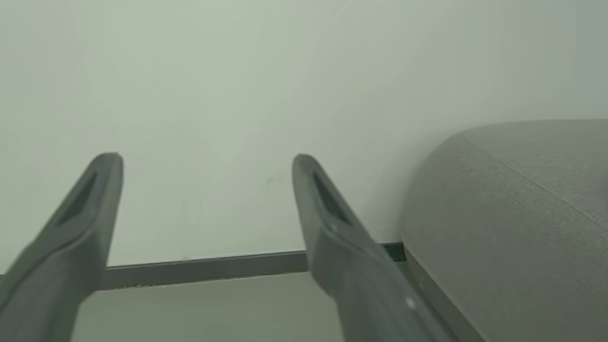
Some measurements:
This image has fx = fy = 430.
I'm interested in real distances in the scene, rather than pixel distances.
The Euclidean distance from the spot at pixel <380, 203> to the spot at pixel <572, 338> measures 0.37 metres.
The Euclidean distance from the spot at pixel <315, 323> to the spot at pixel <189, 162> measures 0.35 metres.
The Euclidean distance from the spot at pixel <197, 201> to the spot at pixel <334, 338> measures 0.32 metres.
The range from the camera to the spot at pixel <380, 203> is 0.86 metres.
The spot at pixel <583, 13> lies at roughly 0.79 metres from the camera.
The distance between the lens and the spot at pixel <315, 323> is 0.76 metres.
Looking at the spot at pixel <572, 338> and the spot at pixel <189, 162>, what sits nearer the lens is the spot at pixel <572, 338>.
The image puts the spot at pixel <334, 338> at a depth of 0.75 metres.
